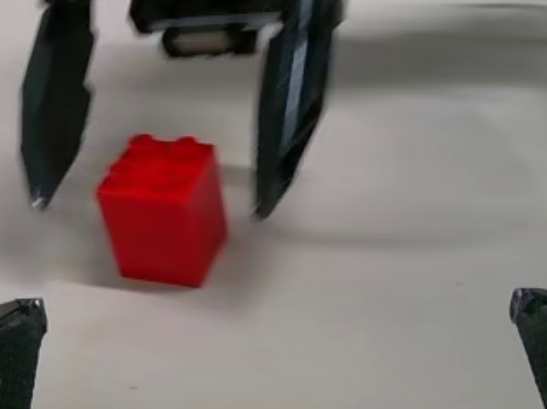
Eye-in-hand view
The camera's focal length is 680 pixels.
Input: Say the depth of the point at <197, 251>. Roughly is fine.
Output: 22 cm, roughly.
Input: The point at <537, 100> or the red cube at pixel <164, 207>, which one's closer?
Output: The closer one is the red cube at pixel <164, 207>.
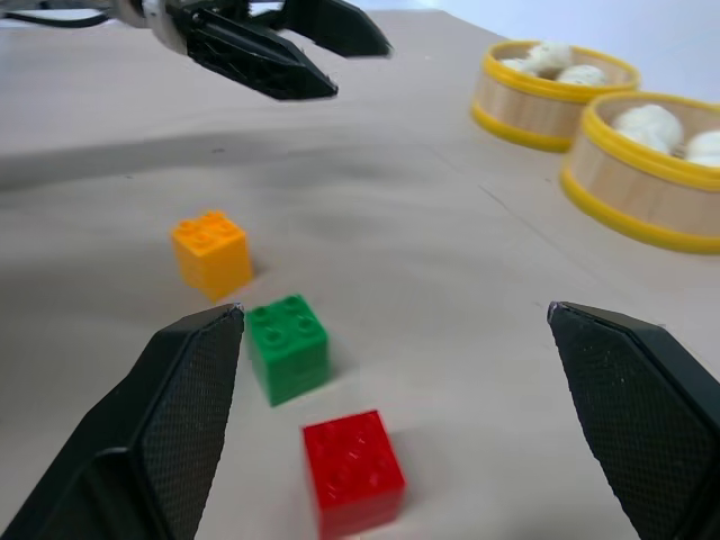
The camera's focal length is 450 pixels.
Input: Say the depth of the red cube at pixel <352, 470>. Roughly is fine.
Output: 15 cm, roughly.
Input: The point at <602, 75> or the point at <188, 489>, which one's closer?
Output: The closer one is the point at <188, 489>.
